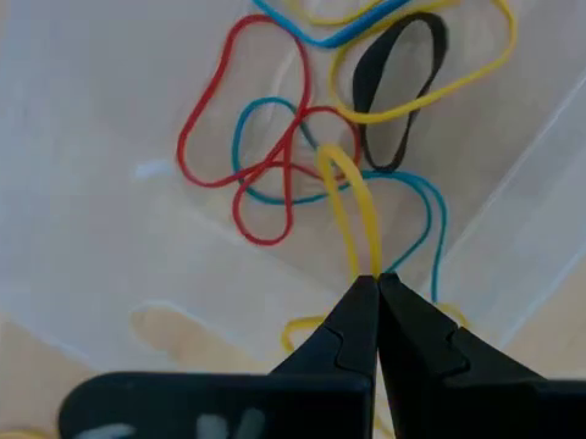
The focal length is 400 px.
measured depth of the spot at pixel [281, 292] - 178 mm
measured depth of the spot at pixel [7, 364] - 228 mm
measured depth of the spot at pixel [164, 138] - 171 mm
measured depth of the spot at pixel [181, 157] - 169 mm
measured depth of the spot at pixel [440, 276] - 159 mm
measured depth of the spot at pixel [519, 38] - 130 mm
